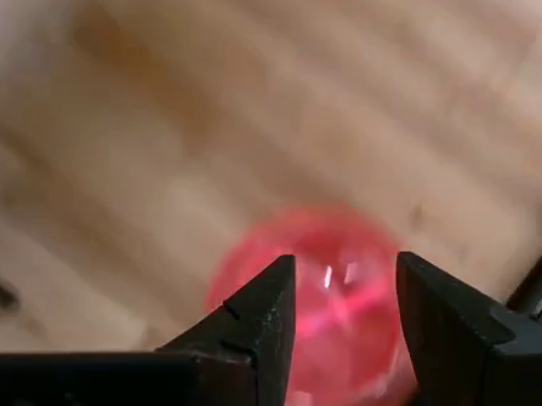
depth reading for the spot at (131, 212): 11.7 inches
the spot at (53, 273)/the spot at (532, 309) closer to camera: the spot at (532, 309)
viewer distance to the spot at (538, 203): 10.7 inches
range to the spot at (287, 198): 11.3 inches
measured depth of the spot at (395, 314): 11.1 inches
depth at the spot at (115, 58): 11.6 inches
